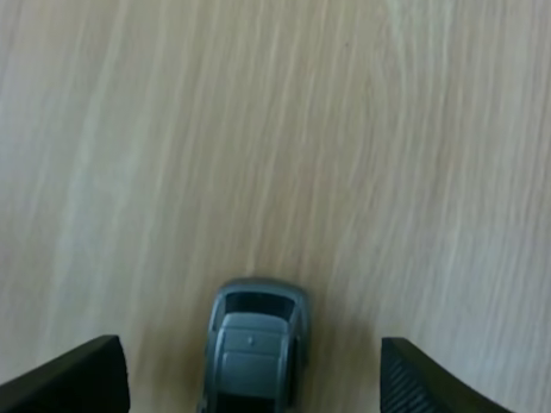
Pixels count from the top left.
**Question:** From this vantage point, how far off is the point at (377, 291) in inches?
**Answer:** Approx. 5.2in.

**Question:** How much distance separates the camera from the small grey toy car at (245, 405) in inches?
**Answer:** Approx. 4.2in.

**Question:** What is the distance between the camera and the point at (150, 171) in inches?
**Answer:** Approx. 5.4in.

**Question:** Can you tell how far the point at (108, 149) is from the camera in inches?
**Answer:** Approx. 5.4in.

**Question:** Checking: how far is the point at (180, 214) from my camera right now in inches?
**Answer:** Approx. 5.3in.

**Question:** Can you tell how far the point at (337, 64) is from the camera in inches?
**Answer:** Approx. 5.5in.

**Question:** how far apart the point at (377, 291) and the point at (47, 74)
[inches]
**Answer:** Approx. 4.6in.

